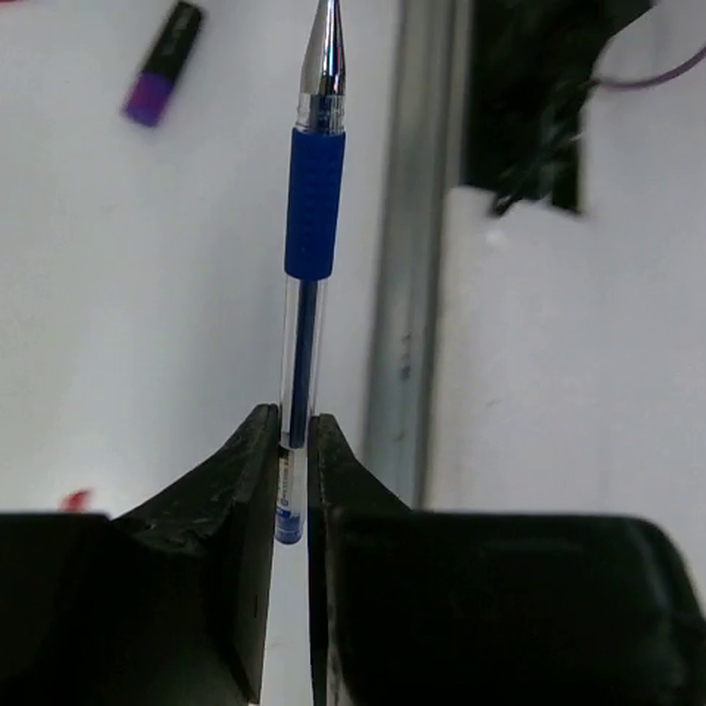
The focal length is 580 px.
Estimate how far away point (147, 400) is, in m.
0.38
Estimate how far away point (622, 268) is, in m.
0.49
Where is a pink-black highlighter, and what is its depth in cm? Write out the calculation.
Location: (155, 87)
Endpoints: (148, 56), (182, 71)
Span in pixels = √((182 - 148)² + (71 - 56)²) = 37 px
Real span ≈ 2.5 cm
Distance = focal length × real span / span in pixels = 580 × 2.5 / 37 = 39.2 cm
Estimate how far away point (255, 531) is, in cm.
7.7
